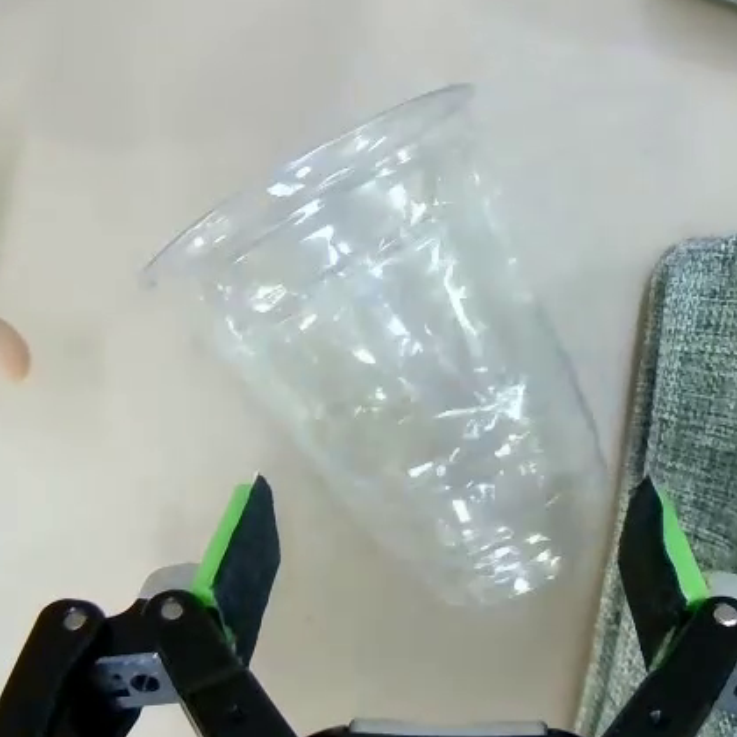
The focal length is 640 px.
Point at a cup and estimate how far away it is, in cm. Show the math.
Position in the image: (378, 407)
Edge pixels: (295, 160), (526, 594)
Apparent size = √((526 − 295)² + (594 − 160)²) = 492 px
Actual size ≈ 15.7 cm
Distance from the camera = focal length × actual size ÷ apparent size = 640 × 15.7 ÷ 492 = 20.4 cm
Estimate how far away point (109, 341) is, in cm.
19.2
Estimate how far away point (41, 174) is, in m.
0.190
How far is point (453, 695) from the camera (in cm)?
19.6
